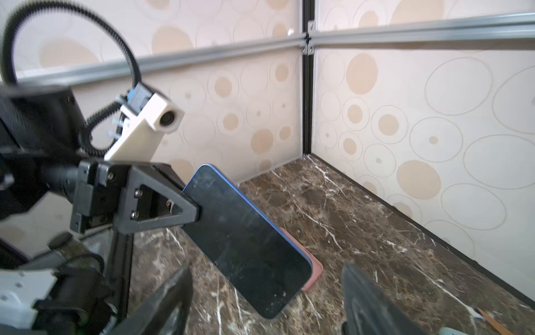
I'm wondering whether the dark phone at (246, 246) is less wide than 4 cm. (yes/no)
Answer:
no
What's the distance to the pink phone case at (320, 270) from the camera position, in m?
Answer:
Approximately 0.436 m.
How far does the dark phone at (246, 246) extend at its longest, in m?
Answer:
0.143 m end to end.
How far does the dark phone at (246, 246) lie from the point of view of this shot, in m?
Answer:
0.178 m.
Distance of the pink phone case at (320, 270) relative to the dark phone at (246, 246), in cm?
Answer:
33.4 cm or so.
